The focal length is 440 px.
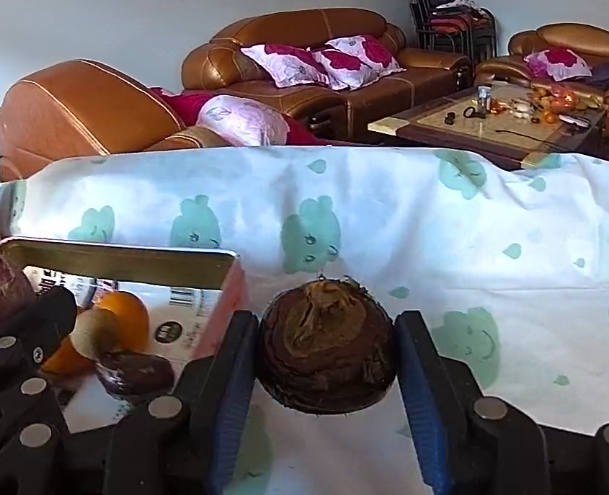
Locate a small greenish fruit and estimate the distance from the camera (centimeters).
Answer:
(95,329), 21.3 centimeters

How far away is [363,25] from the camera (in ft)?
10.38

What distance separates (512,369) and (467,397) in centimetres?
16.8

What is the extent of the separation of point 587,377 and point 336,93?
7.292 feet

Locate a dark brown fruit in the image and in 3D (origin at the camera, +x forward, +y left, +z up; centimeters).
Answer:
(135,372), at (20.1, 8.3, -6.3)

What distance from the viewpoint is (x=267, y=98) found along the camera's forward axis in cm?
205.3

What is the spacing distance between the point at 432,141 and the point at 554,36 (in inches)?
106.12

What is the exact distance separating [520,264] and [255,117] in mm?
1178

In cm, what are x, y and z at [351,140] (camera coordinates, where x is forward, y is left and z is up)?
(234.2, -25.3, 58.0)

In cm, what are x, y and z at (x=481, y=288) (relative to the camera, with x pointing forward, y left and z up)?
(28.7, -12.1, -3.0)

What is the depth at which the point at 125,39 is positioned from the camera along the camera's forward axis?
2.17 m

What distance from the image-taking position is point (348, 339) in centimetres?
10.9

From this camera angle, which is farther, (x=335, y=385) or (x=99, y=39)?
(x=99, y=39)

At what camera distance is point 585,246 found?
0.28 meters

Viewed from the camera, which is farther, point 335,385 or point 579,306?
point 579,306

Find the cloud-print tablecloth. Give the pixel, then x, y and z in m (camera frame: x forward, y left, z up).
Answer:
(571,217), at (0.285, -0.196, 0.018)

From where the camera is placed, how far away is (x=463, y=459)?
0.07 meters

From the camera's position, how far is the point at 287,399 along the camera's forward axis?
0.11 m

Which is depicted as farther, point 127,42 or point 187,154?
point 127,42

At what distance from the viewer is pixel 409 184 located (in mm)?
315
